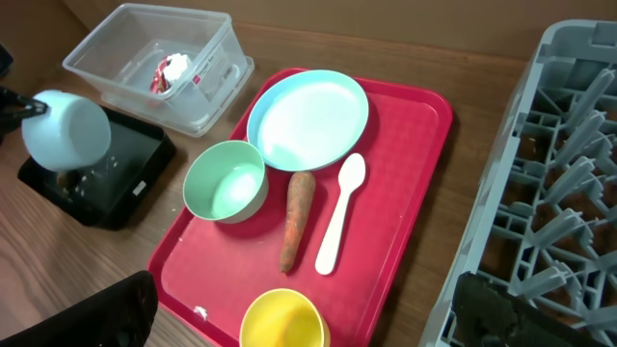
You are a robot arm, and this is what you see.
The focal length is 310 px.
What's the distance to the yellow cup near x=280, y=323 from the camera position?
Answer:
The camera is 0.306 m from the yellow cup near x=280, y=323.
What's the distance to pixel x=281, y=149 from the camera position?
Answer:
The camera is 0.467 m from pixel x=281, y=149.
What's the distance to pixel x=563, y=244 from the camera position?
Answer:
The camera is 0.307 m from pixel x=563, y=244.
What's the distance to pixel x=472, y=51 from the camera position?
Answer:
The camera is 0.466 m from pixel x=472, y=51.
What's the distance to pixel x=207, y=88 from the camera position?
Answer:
The camera is 0.503 m from pixel x=207, y=88.
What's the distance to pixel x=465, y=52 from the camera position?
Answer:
The camera is 0.471 m from pixel x=465, y=52.
